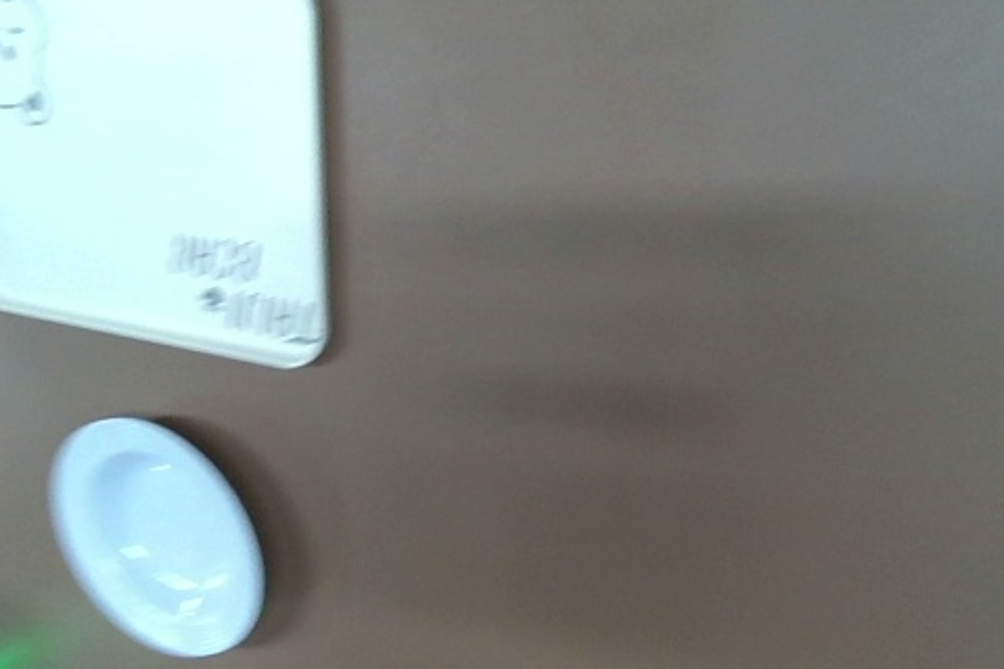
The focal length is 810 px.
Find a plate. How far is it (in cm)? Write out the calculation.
Location: (157, 540)
Opposite edges: (93, 423), (220, 652)
Span in the image = sqrt((220 - 93)**2 + (652 - 423)**2) = 262 px
True span ~ 21.9 cm
Depth = focal length * true span / span in the image = 810 * 21.9 / 262 = 67.7 cm
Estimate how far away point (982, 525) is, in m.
0.44
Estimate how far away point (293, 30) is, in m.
0.51
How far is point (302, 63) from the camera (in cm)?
51.7
